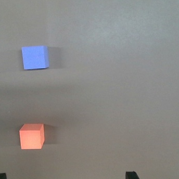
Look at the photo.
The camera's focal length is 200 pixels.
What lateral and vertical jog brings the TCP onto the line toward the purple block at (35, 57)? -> left 10.6 cm, up 13.6 cm
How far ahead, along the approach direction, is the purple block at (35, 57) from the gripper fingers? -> about 39.9 cm
